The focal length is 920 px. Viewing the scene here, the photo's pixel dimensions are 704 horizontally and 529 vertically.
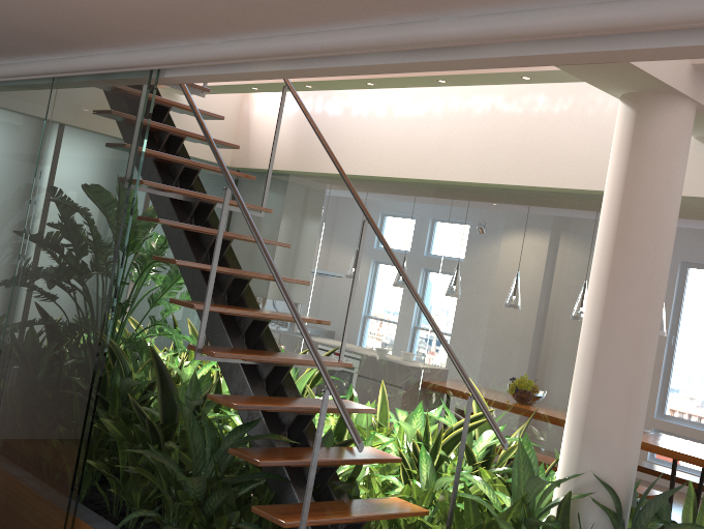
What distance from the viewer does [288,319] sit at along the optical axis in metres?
4.19

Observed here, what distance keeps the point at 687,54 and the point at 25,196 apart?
3.40 meters

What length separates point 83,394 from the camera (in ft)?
12.8

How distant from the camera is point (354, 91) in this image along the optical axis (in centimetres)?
647

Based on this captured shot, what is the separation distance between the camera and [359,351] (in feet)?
20.6

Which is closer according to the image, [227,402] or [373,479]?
[227,402]

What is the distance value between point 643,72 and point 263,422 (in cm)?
209

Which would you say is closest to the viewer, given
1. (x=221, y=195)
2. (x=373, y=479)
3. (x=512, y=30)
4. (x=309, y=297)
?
(x=512, y=30)

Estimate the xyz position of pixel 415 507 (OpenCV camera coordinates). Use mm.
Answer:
(261, 999, 3788)

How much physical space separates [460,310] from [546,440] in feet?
3.27

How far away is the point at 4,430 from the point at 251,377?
1.30 metres

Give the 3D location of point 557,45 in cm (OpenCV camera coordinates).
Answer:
(56, -59, 244)

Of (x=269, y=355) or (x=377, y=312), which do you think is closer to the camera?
(x=269, y=355)

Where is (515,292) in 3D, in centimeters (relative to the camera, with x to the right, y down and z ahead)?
(97, 17, 540)

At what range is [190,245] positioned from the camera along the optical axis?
439 cm

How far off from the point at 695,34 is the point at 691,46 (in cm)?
3

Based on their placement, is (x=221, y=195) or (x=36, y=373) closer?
(x=36, y=373)

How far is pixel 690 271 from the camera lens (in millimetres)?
9541

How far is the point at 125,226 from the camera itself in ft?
12.9

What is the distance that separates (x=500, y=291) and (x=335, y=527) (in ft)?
7.61

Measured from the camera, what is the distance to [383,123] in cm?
621

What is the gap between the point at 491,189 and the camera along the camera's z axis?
5634 millimetres

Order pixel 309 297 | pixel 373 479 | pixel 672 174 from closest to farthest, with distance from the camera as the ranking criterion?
1. pixel 672 174
2. pixel 373 479
3. pixel 309 297
